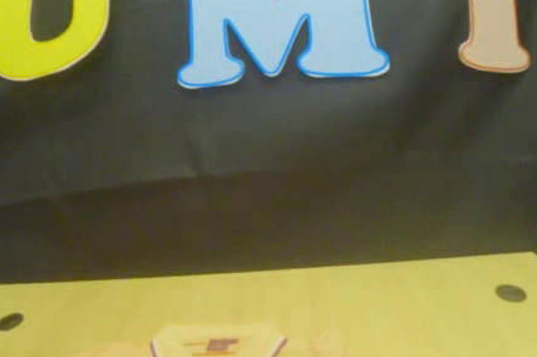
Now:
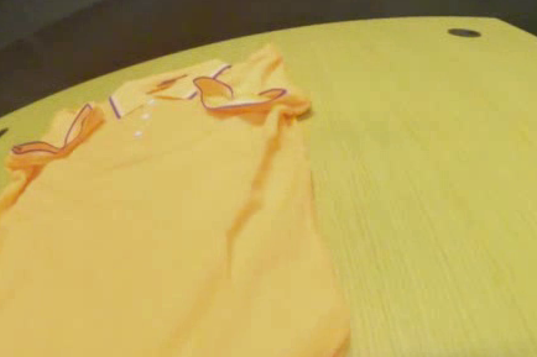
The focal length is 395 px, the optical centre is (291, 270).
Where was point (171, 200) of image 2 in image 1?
out of view
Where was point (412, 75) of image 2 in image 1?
out of view
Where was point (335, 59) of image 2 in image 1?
[396, 346]
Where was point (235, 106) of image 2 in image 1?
out of view
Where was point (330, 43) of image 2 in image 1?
[386, 308]
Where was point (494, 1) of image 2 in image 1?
out of view
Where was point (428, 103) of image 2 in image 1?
out of view
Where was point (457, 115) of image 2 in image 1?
out of view
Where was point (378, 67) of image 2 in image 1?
out of view
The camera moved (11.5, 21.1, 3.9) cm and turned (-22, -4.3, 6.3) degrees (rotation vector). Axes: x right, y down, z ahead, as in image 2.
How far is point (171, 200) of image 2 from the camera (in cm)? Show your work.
Match in image 1: out of view, so can't triangulate
Depth ≈ 28.6 cm
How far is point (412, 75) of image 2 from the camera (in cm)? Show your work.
Match in image 1: out of view, so can't triangulate
Depth ≈ 37.3 cm
